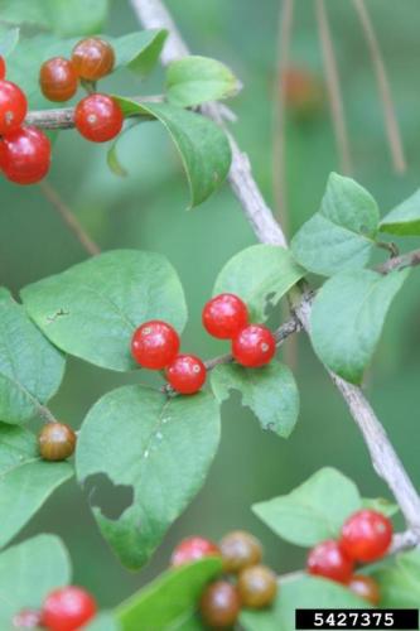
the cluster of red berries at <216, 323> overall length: 2.0 cm
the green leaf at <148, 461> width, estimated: 1.8 cm
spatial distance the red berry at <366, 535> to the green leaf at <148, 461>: 3.5 cm
